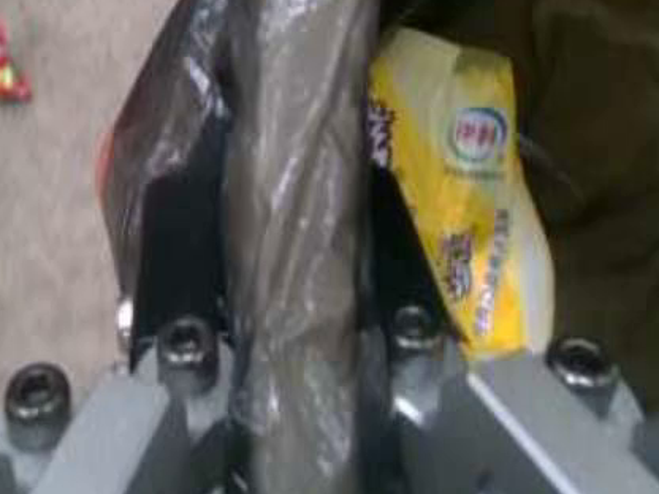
From this vantage point, how far off is the spot at (41, 322)?
approx. 47.0 centimeters
Tell me the distance from the viewpoint to the spot at (100, 26).
approx. 59.4 centimeters
So how far away from us is the spot at (53, 347) in this picture?
approx. 46.5 centimeters
Find out if the spot at (78, 233) is farther than 100 centimeters from the camera
Write 1 for yes and 0 for no.
0
